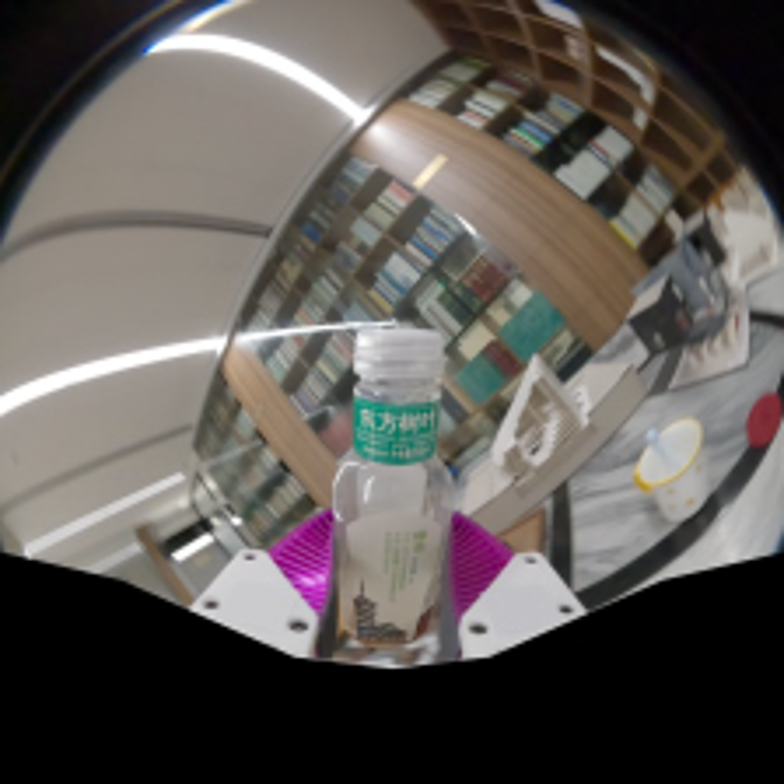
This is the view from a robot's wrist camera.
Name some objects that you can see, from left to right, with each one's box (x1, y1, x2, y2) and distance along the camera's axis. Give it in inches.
wooden bookshelf: [224, 161, 542, 508]; 112.6 in
book: [332, 242, 360, 273]; 94.7 in
book: [346, 217, 382, 256]; 90.3 in
wooden bookshelf: [354, 102, 648, 350]; 64.9 in
book: [364, 203, 396, 231]; 86.1 in
book: [441, 385, 469, 424]; 90.2 in
book: [455, 322, 497, 360]; 82.6 in
book: [455, 354, 508, 406]; 84.8 in
book: [480, 340, 522, 382]; 81.2 in
book: [486, 280, 532, 329]; 77.2 in
book: [500, 290, 567, 364]; 75.0 in

